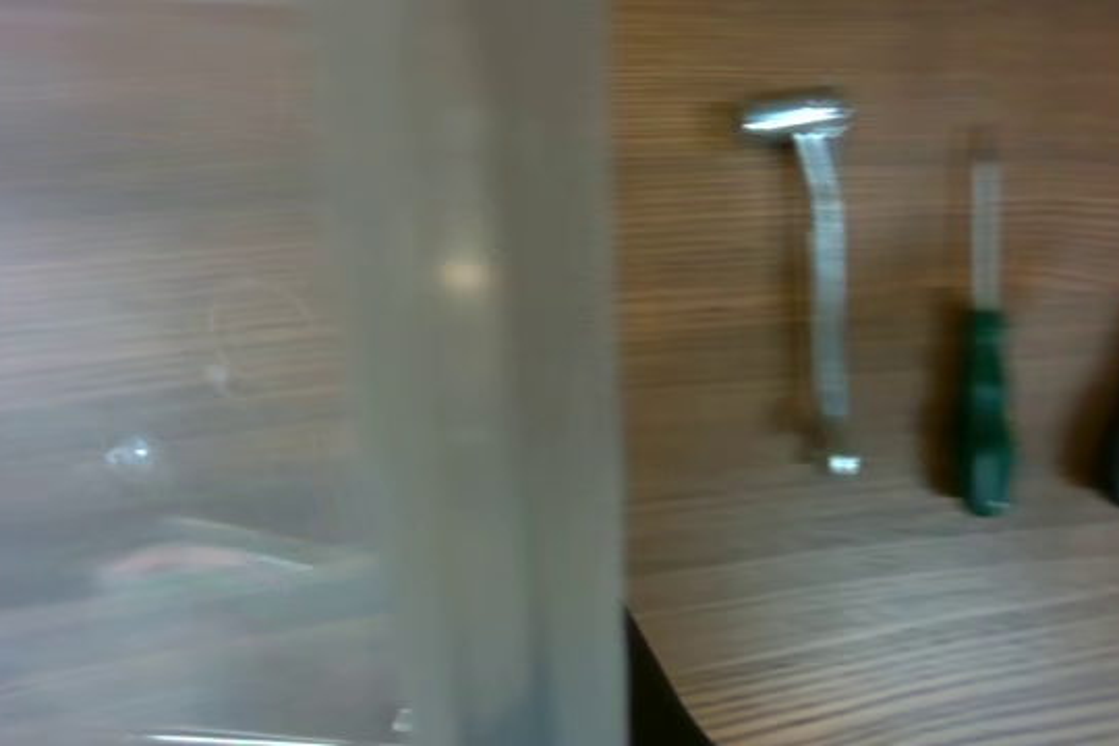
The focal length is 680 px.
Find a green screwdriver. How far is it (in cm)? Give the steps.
Position in the image: (985, 444)
Edges: (985, 133), (985, 514)
Size in the image = 514 - 133 = 381 px
Physical size ≈ 13.5 cm
Distance from the camera = focal length * physical size / size in the image = 680 * 13.5 / 381 = 24.1 cm
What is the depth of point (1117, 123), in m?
0.248
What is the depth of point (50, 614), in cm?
19.5
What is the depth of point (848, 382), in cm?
23.6
